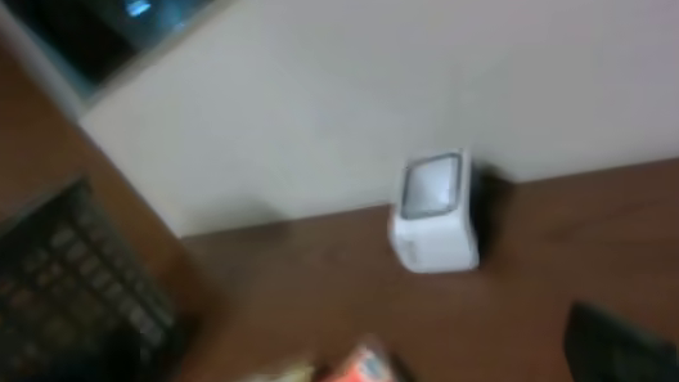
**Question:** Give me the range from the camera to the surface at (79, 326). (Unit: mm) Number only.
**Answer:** 482

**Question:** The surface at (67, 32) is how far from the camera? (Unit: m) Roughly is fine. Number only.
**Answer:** 0.77

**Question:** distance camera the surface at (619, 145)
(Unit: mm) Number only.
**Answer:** 411

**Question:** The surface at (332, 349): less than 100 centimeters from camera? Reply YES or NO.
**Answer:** YES

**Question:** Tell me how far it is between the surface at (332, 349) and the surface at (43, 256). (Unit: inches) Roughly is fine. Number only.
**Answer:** 13

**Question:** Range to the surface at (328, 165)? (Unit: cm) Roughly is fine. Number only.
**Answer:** 62

